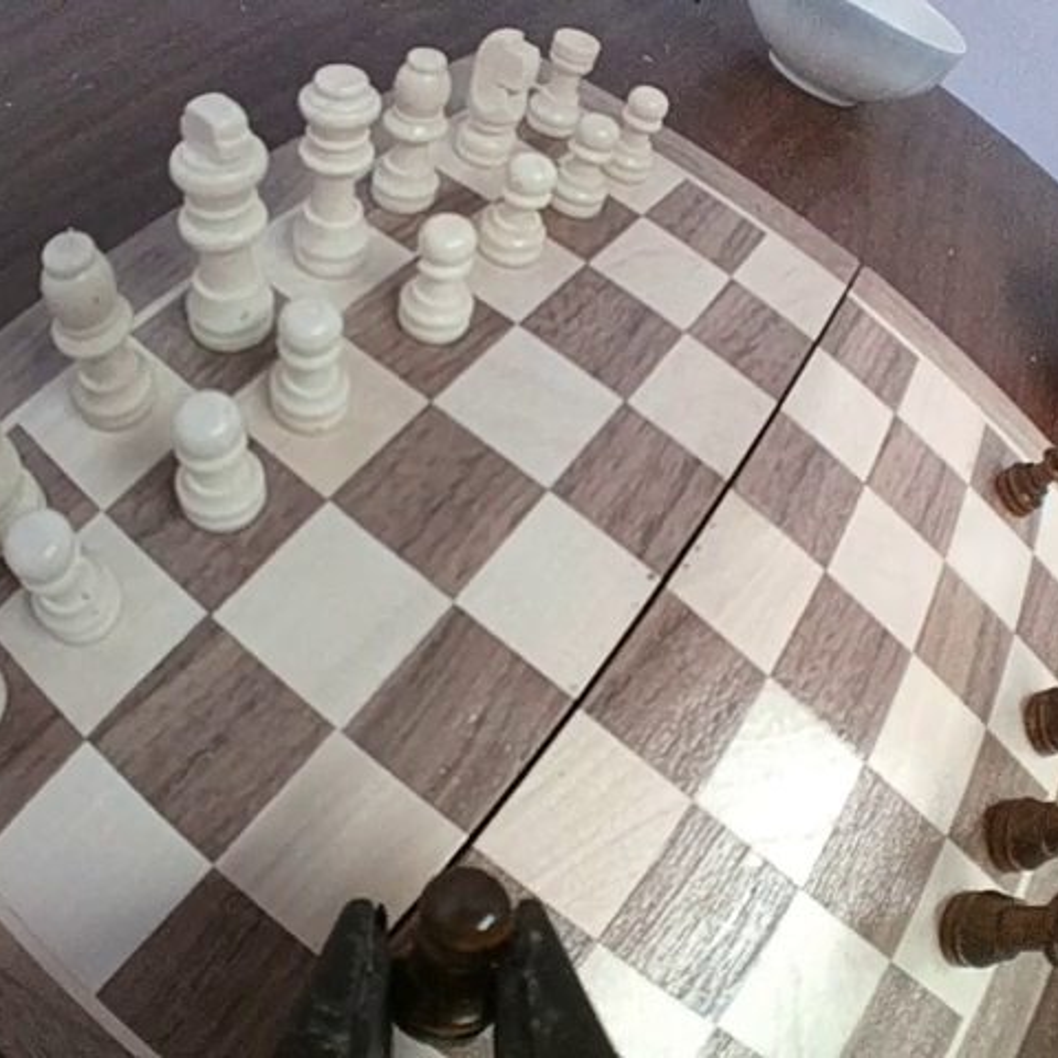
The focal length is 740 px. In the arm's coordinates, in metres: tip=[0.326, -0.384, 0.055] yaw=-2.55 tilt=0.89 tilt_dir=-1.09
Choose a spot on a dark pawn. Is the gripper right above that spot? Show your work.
Dark pawn: pixel (444, 975)
Going straight down, the gripper lands at: (445, 935)
Gap right in the image ≈ -0.001 m
Gap up in the image ≈ -0.004 m
Image right, in the arm's axes = (cos(yaw), sin(yaw)) = (cos(-2.55), sin(-2.55)) = (-0.830, -0.558)
Image up, in the arm's axes = (-sin(yaw), cos(yaw)) = (0.558, -0.830)
Move = gap right × image right + gap up × image up = -0.001 × (-0.830, -0.558) + (-0.004) × (0.558, -0.830) = (-0.001, 0.004) m
New position = tip + move = (0.326, -0.384) + (-0.001, 0.004) = (0.325, -0.380) m
Length of the move = √((-0.001)² + 0.004²) = 0.004 m
Lined up (within 0.02 m)? 0.004 < 0.02, so yes
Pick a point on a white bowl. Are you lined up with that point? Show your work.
White bowl: pixel (849, 54)
Going straight down, the gripper lands at: (445, 935)
Gap right in the image ≈ 0.184 m
Gap up in the image ≈ 0.321 m
Image right, in the arm's axes = (cos(yaw), sin(yaw)) = (cos(-2.55), sin(-2.55)) = (-0.830, -0.558)
Image up, in the arm's axes = (-sin(yaw), cos(yaw)) = (0.558, -0.830)
Move = gap right × image right + gap up × image up = 0.184 × (-0.830, -0.558) + 0.321 × (0.558, -0.830) = (0.026, -0.369) m
New position = tip + move = (0.326, -0.384) + (0.026, -0.369) = (0.352, -0.753) m
Length of the move = √(0.026² + (-0.369)²) = 0.370 m
Lined up (within 0.02 m)? 0.370 ≥ 0.02, so no
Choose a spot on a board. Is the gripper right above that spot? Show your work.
Board: pixel (649, 611)
Going straight down, the gripper lands at: (445, 935)
Gap right in the image ≈ 0.042 m
Gap up in the image ≈ 0.056 m
Image right, in the arm's axes = (cos(yaw), sin(yaw)) = (cos(-2.55), sin(-2.55)) = (-0.830, -0.558)
Image up, in the arm's axes = (-sin(yaw), cos(yaw)) = (0.558, -0.830)
Move = gap right × image right + gap up × image up = 0.042 × (-0.830, -0.558) + 0.056 × (0.558, -0.830) = (-0.004, -0.070) m
New position = tip + move = (0.326, -0.384) + (-0.004, -0.070) = (0.322, -0.454) m
Length of the move = √((-0.004)² + (-0.070)²) = 0.070 m
Lined up (within 0.02 m)? 0.070 ≥ 0.02, so no
